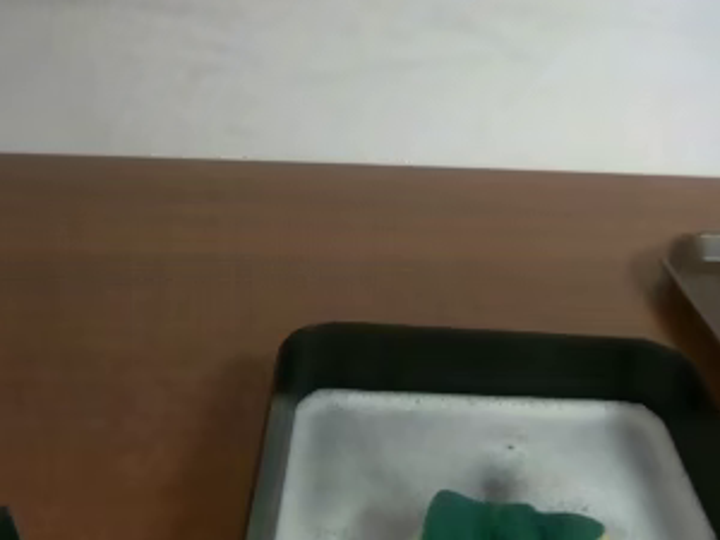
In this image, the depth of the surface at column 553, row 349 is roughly 36 centimetres.
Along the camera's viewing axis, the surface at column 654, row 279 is 49 centimetres out.
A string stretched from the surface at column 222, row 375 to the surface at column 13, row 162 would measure 31 centimetres.
